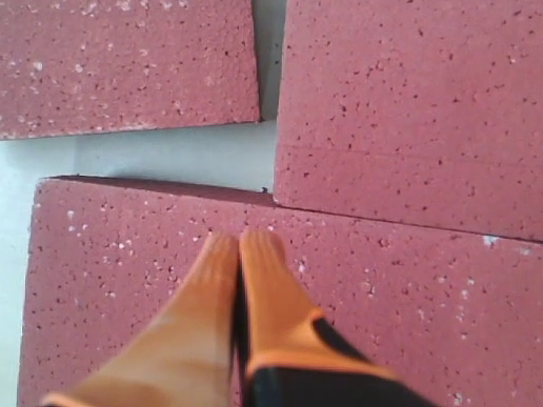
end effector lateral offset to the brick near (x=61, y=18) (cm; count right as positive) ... -8.1
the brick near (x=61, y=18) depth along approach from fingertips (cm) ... 14.0
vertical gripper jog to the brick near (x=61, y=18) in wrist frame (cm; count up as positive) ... 3.8
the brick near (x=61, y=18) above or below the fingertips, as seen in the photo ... above
